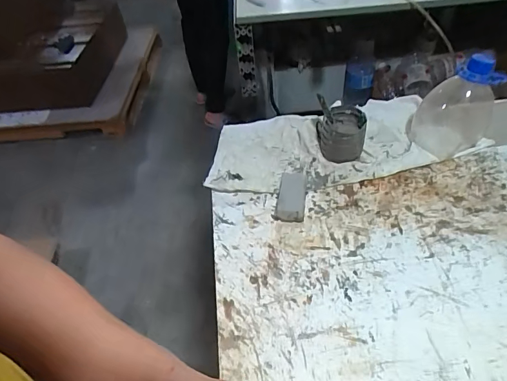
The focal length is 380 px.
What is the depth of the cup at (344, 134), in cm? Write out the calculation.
Edge pixels: (341, 105), (341, 163)
True size ≈ 8.7 cm
Size in pixels = 163 − 105 = 58 px
Distance = focal length × true size / size in pixels = 380 × 8.7 / 58 = 57.0 cm
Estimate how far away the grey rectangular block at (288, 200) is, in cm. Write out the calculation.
Edge pixels: (294, 172), (289, 222)
True size ≈ 6.6 cm
Size in pixels = √((294 − 289)² + (222 − 172)²) = 50 px
Distance = focal length × true size / size in pixels = 380 × 6.6 / 50 = 50.2 cm
